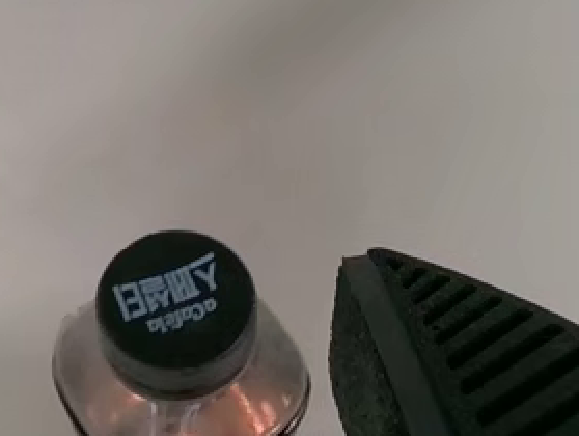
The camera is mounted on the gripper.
### How far back from the lens is the spot at pixel (304, 262)?
39.0 cm.

### Judge whether the spot at pixel (474, 183) lies more than 29 cm away from the camera.
Yes.

### Could you estimate how far the spot at pixel (210, 339) is from the camera?
18.6 cm.

### How far is the spot at pixel (185, 171) from where the picture was taken?
41.0 cm.

### quick check: the spot at pixel (509, 264) or the spot at pixel (440, 23) closer to cam?
The spot at pixel (509, 264).

